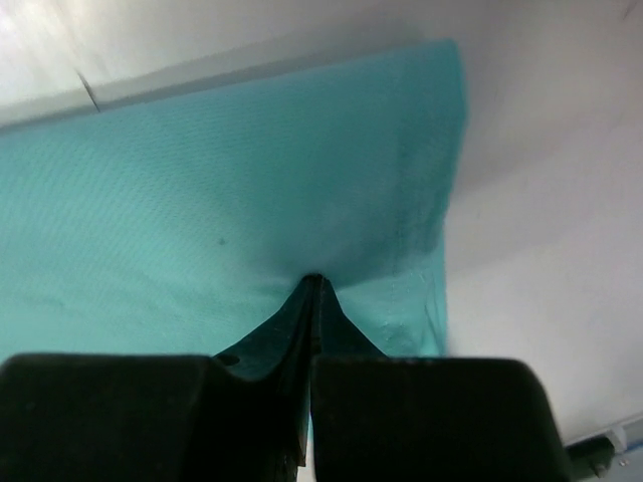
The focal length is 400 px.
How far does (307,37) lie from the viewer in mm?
97

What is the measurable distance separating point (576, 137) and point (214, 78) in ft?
0.385

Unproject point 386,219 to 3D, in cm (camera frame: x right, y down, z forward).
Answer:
(1.9, -0.7, 13.6)

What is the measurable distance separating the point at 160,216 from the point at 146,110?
3.3 cm

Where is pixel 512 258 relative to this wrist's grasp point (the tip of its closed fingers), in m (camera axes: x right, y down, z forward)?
(0.082, -0.010, 0.015)

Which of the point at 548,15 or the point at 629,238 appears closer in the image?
the point at 548,15

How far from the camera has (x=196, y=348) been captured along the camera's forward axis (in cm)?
16.1

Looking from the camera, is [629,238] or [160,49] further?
[629,238]

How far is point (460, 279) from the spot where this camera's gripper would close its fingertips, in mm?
63

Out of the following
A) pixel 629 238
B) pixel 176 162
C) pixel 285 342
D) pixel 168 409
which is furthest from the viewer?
pixel 629 238

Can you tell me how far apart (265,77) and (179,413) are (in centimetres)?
8.9

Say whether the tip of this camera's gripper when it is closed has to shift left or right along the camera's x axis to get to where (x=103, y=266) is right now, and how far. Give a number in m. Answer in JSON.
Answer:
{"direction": "left", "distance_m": 0.068}

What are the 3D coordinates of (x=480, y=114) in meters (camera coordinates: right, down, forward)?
(0.046, -0.038, 0.120)

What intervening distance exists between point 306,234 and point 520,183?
7.8cm

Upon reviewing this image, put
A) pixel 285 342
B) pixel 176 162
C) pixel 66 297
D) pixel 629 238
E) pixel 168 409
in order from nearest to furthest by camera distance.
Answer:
pixel 168 409, pixel 285 342, pixel 176 162, pixel 66 297, pixel 629 238

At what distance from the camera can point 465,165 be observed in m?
0.130

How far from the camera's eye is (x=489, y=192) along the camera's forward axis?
0.140 meters

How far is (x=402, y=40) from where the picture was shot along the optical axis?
102mm

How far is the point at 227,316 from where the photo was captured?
151mm

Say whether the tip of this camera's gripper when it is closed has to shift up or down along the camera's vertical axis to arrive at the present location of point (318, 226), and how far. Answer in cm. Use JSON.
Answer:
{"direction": "up", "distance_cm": 2.3}

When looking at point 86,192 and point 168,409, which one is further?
point 86,192

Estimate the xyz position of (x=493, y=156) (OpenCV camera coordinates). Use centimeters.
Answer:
(5.4, -2.8, 13.1)

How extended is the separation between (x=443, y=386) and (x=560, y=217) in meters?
0.149

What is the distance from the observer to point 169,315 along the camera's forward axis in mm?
146

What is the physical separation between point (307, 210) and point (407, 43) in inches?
2.21

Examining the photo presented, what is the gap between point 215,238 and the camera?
0.128m

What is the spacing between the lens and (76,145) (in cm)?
10.2
